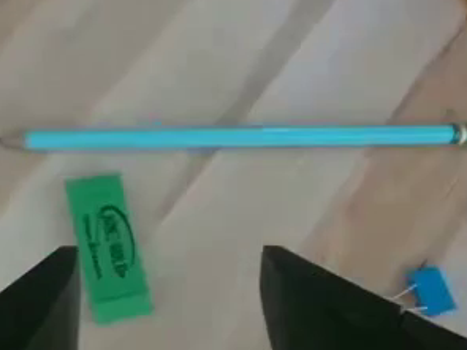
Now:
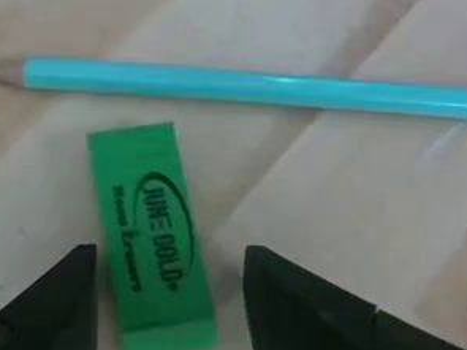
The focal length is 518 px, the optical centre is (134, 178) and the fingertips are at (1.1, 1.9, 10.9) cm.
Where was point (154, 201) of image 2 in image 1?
[108, 223]
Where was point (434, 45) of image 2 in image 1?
[296, 95]
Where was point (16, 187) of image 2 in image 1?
[24, 215]
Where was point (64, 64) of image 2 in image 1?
[50, 134]
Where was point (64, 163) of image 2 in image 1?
[52, 200]
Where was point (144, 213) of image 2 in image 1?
[102, 231]
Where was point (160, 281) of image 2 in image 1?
[114, 272]
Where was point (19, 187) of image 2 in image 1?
[26, 215]
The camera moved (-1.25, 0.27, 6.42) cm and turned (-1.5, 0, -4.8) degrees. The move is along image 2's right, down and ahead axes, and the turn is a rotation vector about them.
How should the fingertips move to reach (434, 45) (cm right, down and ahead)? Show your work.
Same point in image 1: (296, 95)
Lens distortion: small
Without the rotation = (296, 95) rotated by (1.5, 0, 4.8) degrees = (304, 95)
Parallax in x = 304 - 434 = -130 px
Pixels from centre = 304 - 134 = 170 px
Depth = (focal length * move right - pixels from centre * move ahead) / parallax = (518 * (-1.25) - 170 * 6.42) / (-130) = (-647.5 - 1091.4) / (-130) = -1738.9 / (-130) = 13.4 cm
Right of the camera ≈ 7.9 cm
Down from the camera ≈ -3.5 cm
From the fingertips = (right, down, depth) - fingertips = (7.9, -3.5, 13.4) - (1.1, 1.9, 10.9) = (6.8, -5.4, 2.5) cm
Would closing now pinch that exact spot? no
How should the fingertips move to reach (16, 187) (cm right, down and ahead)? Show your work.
Same point in image 1: (24, 215)
Lens distortion: small
Without the rotation = (24, 215) rotated by (1.5, 0, 4.8) degrees = (22, 192)
Parallax in x = 22 - 16 = 6 px, too small to triangulate
Depth ≈ 11.1 cm
Right of the camera = (x - centre x) * depth / focal length = (16 - 134) * 11.1 / 518 = -2.5 cm
Down from the camera = (y - centre y) * depth / focal length = (187 - 178) * 11.1 / 518 = 0.2 cm
From the fingertips = (right, down, depth) - fingertips = (-2.5, 0.2, 11.1) - (1.1, 1.9, 10.9) = (-3.6, -1.7, 0.2) cm
Would closing now pinch that exact spot? maybe
